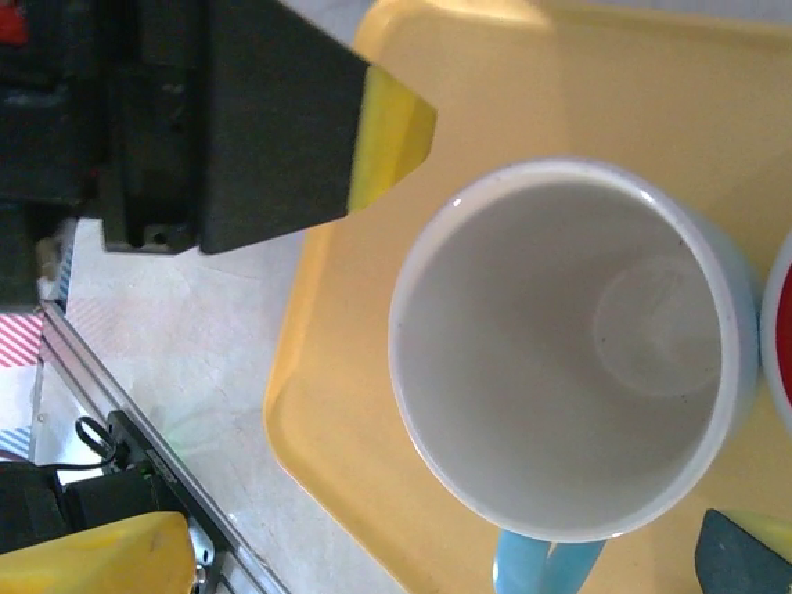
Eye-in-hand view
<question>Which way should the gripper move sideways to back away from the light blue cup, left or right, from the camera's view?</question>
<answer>Left.</answer>
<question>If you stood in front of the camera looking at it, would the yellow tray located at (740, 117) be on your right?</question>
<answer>No.</answer>
